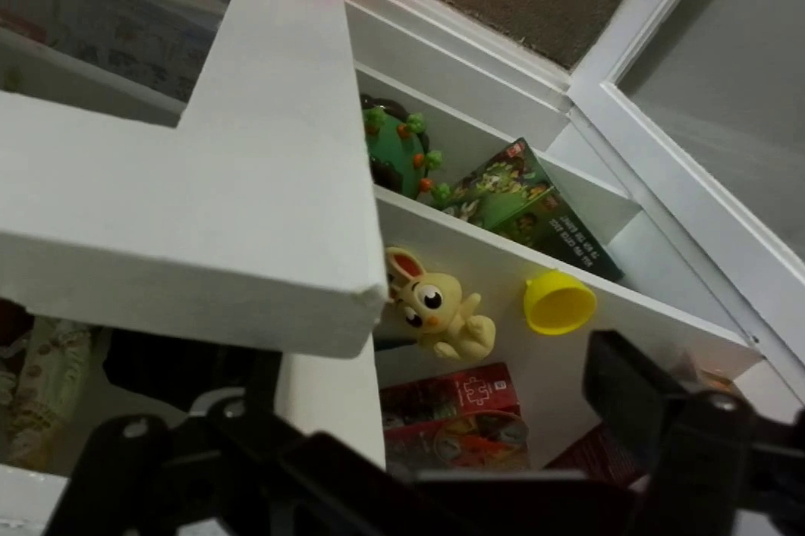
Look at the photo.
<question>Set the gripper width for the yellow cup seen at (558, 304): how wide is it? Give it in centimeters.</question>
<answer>Around 6.5 cm across.</answer>
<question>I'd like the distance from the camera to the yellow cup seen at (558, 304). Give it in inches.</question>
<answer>Approximately 19.4 in.</answer>
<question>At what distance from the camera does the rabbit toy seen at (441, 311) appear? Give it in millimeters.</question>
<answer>466 mm from the camera.</answer>
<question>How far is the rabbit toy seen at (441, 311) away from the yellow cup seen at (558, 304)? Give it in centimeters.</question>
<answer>About 11.1 cm apart.</answer>
